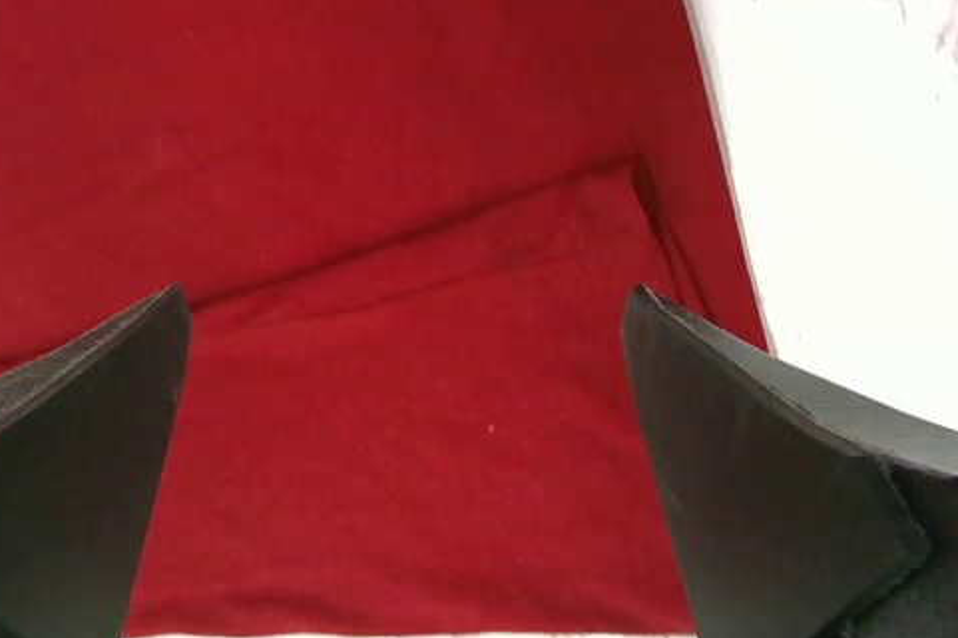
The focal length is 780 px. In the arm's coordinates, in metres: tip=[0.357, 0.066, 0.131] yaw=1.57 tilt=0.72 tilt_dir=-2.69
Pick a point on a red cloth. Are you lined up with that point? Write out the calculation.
Red cloth: at (325, 52)
Spot straight below the gripper: (532, 191)
Gap right in the image ≈ -0.073 m
Gap up in the image ≈ 0.044 m
Image right, in the arm's axes = (cos(yaw), sin(yaw)) = (cos(1.57), sin(1.57)) = (0.001, 1.000)
Image up, in the arm's axes = (-sin(yaw), cos(yaw)) = (-1.000, 0.001)
Move = gap right × image right + gap up × image up = -0.073 × (0.001, 1.000) + 0.044 × (-1.000, 0.001) = (-0.044, -0.073) m
Target = tip + move = (0.357, 0.066) + (-0.044, -0.073) = (0.313, -0.007) m
Length of the move = √((-0.044)² + (-0.073)²) = 0.085 m
Lined up (within 0.02 m)? 0.085 ≥ 0.02, so no
